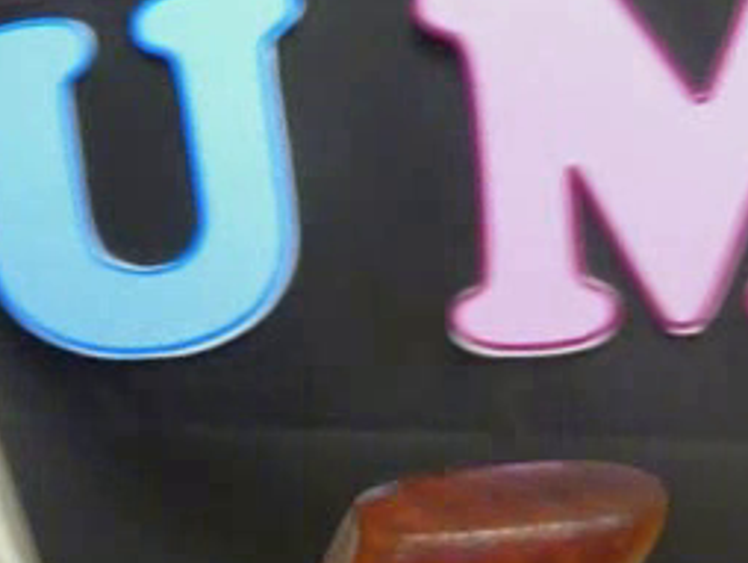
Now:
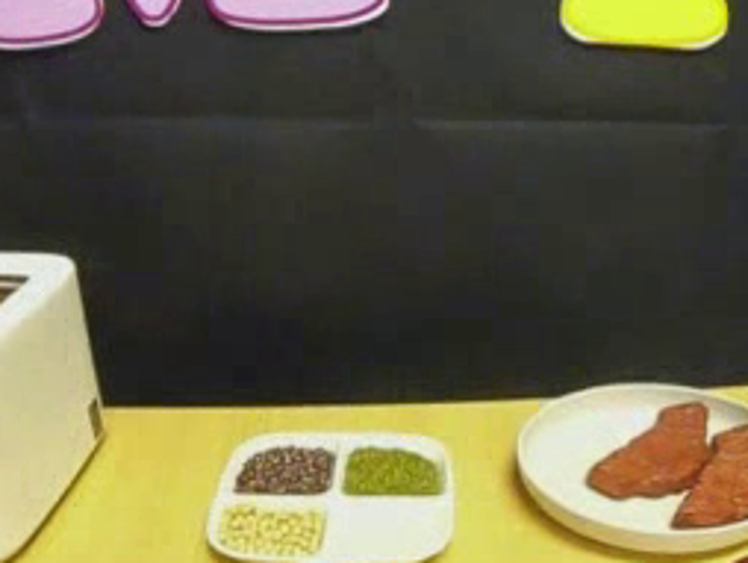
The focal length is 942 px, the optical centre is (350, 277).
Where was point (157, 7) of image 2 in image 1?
[687, 311]
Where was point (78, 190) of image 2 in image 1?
hidden
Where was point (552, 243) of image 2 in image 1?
out of view
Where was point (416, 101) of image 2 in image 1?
out of view
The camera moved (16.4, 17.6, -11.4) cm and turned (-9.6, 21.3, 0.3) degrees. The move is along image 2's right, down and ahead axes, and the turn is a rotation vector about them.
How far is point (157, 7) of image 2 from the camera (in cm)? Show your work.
Same point in image 1: (687, 311)
Lens distortion: too large to triangulate
Estimated depth ≈ 76.5 cm
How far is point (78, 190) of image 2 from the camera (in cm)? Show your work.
Same point in image 1: hidden, so can't triangulate
Estimated depth ≈ 81.3 cm
